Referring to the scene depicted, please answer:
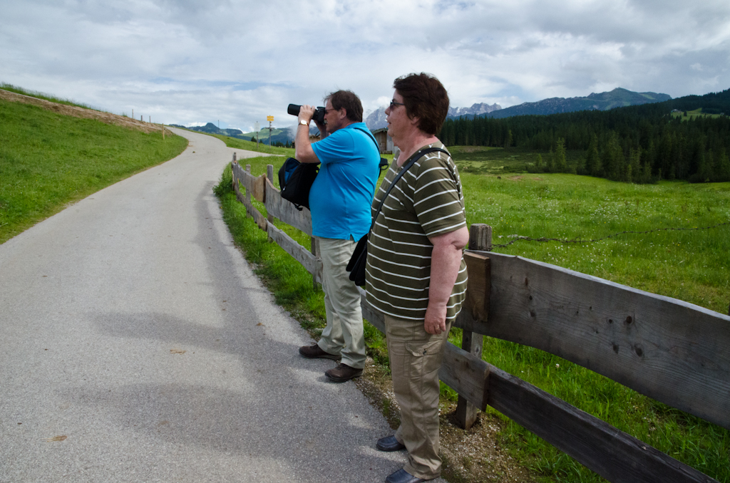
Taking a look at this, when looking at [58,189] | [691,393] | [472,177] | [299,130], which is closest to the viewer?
[691,393]

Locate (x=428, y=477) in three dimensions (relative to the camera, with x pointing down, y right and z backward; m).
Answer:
(1.31, 0.35, -2.55)

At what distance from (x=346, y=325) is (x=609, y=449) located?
2124 mm

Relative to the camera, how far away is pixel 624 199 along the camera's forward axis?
2034 cm

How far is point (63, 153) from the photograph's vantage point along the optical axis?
21469 millimetres

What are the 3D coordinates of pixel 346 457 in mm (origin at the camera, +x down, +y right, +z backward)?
(1314, -110, -2795)

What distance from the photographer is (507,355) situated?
13.7 ft

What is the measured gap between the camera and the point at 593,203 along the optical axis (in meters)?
18.3

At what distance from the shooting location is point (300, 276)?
636 cm

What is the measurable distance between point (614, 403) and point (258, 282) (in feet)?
15.3

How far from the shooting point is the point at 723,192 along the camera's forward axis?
1005 inches

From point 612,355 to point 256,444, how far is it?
2125mm

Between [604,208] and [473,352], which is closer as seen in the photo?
[473,352]

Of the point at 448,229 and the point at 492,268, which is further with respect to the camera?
the point at 492,268

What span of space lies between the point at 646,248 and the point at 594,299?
26.9ft

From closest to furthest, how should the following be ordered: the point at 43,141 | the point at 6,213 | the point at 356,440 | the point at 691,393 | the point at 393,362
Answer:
the point at 691,393
the point at 393,362
the point at 356,440
the point at 6,213
the point at 43,141

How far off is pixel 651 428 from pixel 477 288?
156cm

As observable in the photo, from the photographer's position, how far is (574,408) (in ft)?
7.61

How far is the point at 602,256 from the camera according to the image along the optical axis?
8539 mm

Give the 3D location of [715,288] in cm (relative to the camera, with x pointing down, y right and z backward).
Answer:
(68, 501, -658)

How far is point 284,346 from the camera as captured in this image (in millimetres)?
4418

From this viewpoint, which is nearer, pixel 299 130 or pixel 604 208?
pixel 299 130

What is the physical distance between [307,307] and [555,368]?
2.77 m
